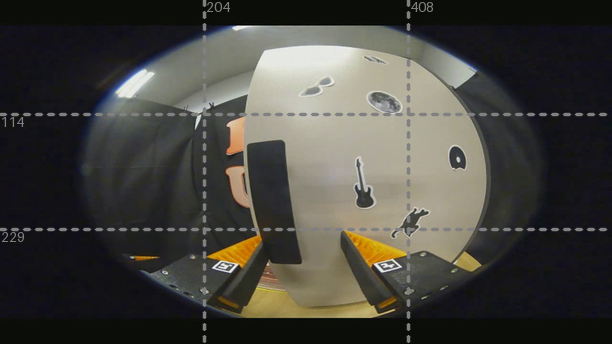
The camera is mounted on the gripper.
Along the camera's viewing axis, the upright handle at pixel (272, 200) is 11.1 cm out.
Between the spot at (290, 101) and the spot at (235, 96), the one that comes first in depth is the spot at (290, 101).
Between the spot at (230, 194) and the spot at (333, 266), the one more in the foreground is the spot at (333, 266).
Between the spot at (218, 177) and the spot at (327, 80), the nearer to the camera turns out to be the spot at (327, 80).
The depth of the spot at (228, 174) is 90.3 cm.
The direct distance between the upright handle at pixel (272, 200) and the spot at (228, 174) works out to 92.9 cm.
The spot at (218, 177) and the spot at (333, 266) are 99.5 cm apart.
